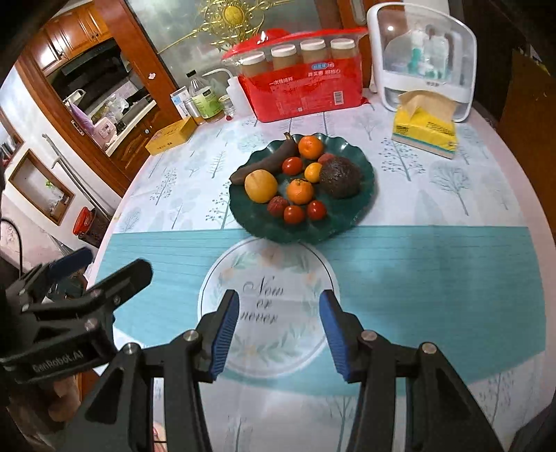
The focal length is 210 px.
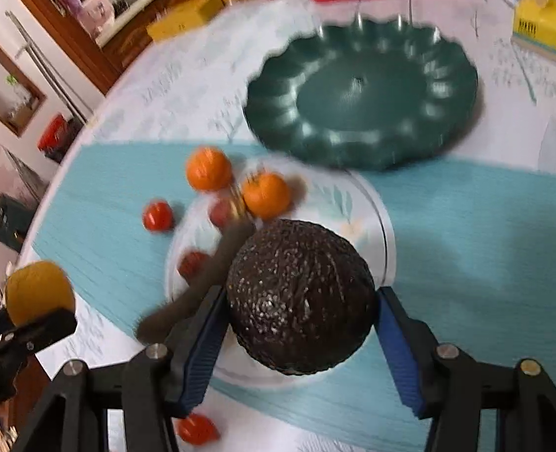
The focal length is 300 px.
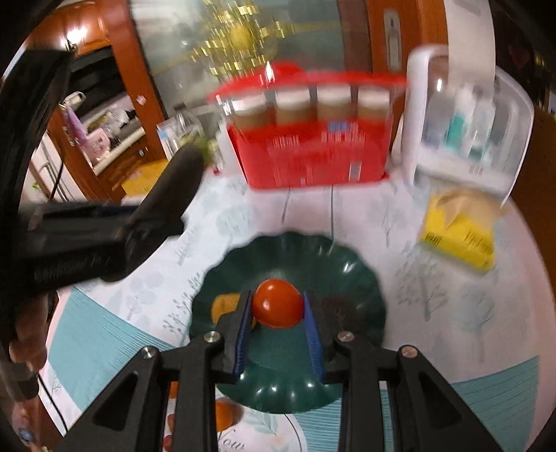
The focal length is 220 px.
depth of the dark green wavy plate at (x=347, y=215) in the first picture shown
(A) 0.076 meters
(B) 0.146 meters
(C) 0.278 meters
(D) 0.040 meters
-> (C)
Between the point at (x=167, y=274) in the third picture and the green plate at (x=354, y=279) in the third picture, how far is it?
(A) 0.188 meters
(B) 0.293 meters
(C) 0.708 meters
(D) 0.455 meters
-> (B)
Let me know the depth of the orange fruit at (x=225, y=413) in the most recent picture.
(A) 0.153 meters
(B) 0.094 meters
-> (A)
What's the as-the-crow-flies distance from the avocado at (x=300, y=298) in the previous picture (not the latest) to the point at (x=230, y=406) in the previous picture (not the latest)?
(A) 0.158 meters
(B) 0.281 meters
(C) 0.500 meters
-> (A)
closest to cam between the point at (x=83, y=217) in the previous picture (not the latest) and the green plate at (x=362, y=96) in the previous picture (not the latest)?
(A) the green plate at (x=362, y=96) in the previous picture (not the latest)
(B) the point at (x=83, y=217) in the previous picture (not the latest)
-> (A)
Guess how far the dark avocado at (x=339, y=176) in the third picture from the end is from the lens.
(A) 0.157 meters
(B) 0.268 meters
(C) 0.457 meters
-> (B)
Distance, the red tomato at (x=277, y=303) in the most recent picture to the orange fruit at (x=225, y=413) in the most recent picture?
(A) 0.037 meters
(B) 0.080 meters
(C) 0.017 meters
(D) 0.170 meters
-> (D)
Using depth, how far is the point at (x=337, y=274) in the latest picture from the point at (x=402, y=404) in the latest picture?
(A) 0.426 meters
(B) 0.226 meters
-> (B)
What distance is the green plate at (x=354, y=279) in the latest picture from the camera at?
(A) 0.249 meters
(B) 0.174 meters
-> (A)
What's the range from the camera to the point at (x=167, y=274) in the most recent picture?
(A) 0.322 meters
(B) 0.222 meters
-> (A)
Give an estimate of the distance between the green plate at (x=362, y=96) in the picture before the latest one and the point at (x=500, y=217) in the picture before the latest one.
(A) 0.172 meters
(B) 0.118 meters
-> (A)
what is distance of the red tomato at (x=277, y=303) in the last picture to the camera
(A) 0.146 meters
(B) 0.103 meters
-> (B)
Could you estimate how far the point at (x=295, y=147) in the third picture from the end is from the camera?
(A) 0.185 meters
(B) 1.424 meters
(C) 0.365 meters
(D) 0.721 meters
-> (C)
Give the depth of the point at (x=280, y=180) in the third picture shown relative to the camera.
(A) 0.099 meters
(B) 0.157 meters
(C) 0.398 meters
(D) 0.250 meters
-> (C)
